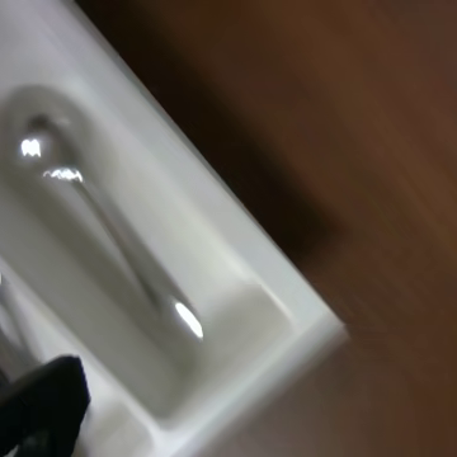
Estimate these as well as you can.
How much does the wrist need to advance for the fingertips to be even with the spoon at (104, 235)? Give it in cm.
I'd say 16.7cm.
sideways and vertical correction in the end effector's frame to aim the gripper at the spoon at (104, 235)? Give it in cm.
You'd move 11.3cm to the left and 4.4cm down.
